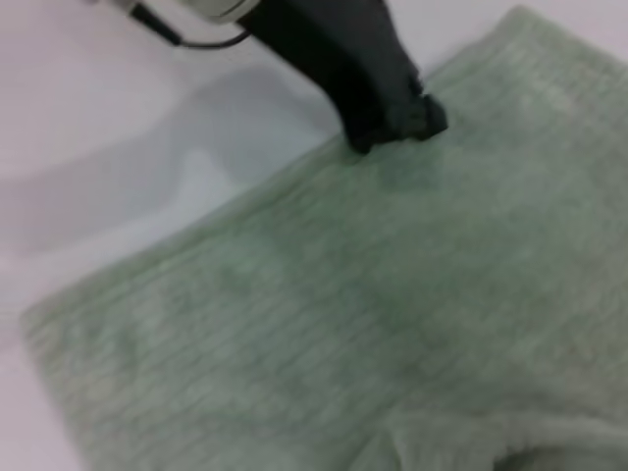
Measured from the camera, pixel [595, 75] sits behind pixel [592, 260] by 2.5 inches.
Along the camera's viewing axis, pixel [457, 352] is 11.0 inches out.
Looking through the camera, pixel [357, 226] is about 12.7 inches away.
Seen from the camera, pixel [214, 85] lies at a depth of 15.4 inches.
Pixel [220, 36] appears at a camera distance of 16.4 inches.
